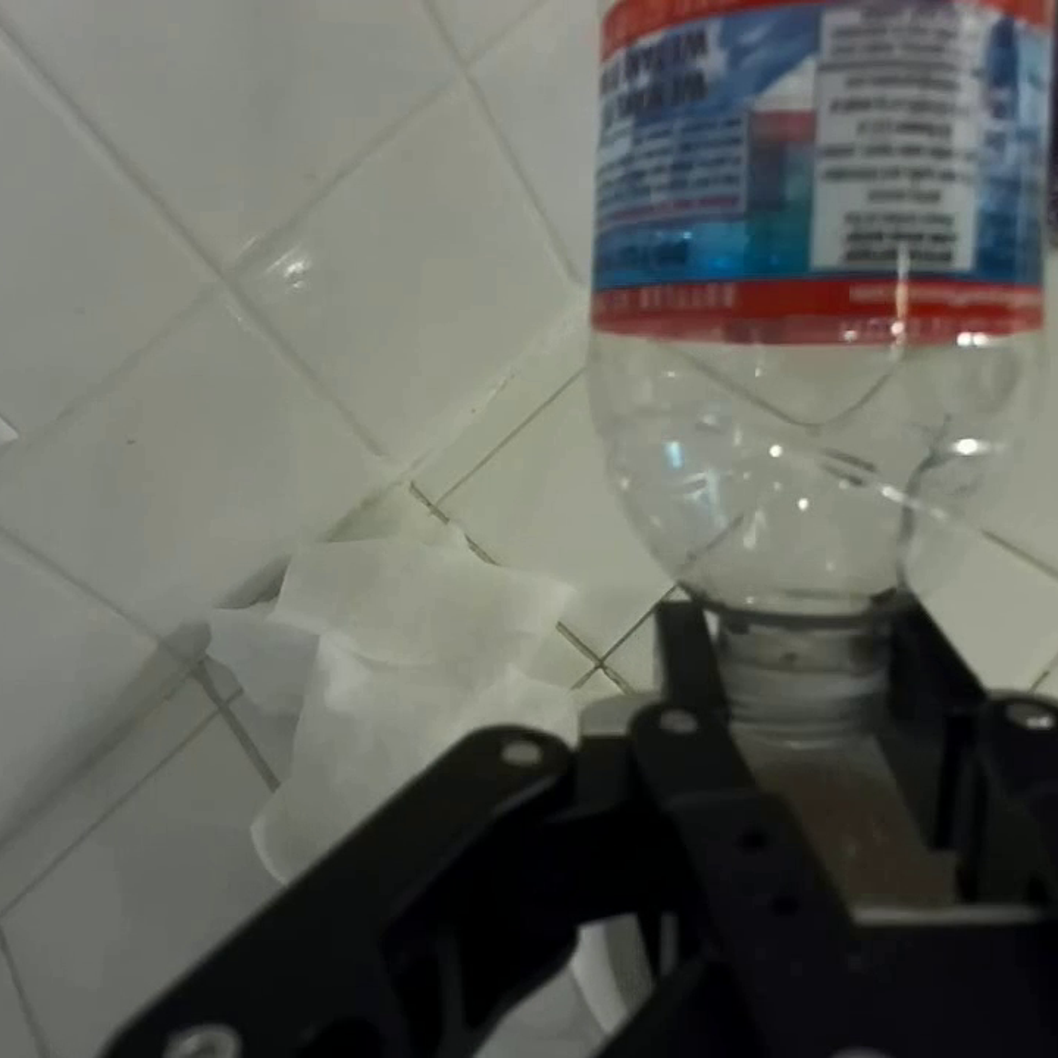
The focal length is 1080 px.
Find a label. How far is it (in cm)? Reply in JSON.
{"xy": [822, 141], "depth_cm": 12.7}
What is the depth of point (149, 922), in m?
0.364
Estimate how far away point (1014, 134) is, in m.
0.132
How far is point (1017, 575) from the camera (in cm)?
31.9
